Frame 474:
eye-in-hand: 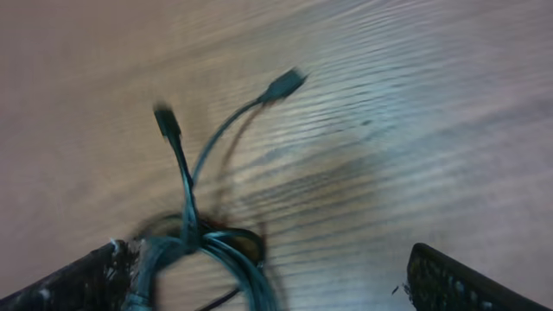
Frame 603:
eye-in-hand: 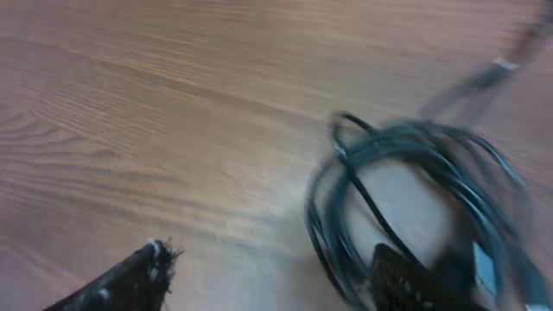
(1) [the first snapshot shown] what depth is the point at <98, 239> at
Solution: 24.0 cm
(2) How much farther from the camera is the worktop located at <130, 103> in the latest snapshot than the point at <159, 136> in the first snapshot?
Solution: 7.2 cm
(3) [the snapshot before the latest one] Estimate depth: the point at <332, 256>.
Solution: 19.1 cm
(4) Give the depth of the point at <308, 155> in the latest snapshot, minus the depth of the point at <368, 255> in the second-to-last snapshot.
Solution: 6.0 cm
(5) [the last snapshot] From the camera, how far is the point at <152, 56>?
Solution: 31.0 cm
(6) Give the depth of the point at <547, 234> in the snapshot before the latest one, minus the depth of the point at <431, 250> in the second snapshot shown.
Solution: -4.5 cm
